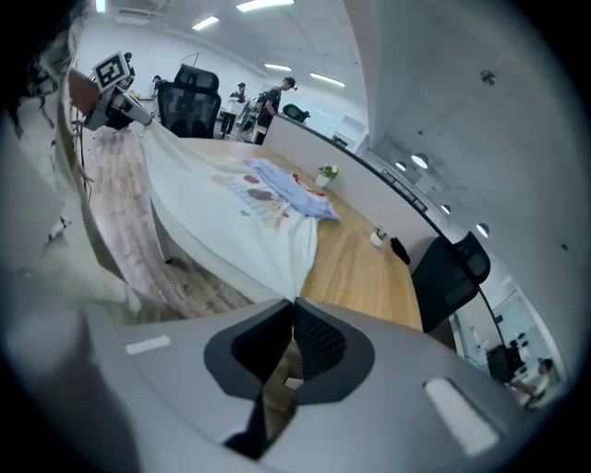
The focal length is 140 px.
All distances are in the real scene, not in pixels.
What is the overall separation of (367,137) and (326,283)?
5.776m

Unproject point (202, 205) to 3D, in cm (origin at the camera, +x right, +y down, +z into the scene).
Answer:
(-18.6, -5.1, 24.9)

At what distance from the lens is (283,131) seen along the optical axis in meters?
0.839

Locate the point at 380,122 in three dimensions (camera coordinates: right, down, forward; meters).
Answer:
(2.358, -3.001, 2.919)

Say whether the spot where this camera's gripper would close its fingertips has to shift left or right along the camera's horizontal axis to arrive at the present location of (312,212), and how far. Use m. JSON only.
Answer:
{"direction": "right", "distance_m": 0.063}

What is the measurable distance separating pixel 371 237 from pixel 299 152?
688 mm

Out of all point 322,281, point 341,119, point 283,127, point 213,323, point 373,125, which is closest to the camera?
point 213,323

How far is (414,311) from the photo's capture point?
1.179 feet

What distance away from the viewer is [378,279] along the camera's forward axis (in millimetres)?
395

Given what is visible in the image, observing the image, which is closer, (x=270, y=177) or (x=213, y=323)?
(x=213, y=323)

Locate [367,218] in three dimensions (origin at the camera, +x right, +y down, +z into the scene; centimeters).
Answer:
(44.8, -7.9, 81.7)

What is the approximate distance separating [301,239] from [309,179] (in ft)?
1.865

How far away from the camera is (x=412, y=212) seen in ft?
2.194

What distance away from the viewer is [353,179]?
76.9 centimetres

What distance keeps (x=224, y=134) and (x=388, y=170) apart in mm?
6508

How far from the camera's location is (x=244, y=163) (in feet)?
1.721

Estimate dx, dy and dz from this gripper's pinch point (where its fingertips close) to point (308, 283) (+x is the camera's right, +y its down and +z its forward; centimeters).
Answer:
(3.4, 5.3, 16.8)

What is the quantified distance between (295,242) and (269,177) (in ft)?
0.958

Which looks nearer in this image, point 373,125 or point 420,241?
point 420,241

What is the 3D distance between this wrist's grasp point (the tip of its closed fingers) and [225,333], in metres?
0.056

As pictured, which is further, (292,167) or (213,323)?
(292,167)

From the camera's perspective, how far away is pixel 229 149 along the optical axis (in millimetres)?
588

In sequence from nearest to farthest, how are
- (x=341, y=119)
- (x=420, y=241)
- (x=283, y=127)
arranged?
(x=420, y=241), (x=283, y=127), (x=341, y=119)

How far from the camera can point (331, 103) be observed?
3844mm

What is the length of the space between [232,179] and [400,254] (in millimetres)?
859

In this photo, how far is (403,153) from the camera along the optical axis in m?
4.333

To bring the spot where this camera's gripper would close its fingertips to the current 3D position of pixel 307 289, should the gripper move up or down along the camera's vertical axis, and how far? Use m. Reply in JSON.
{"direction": "down", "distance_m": 0.061}
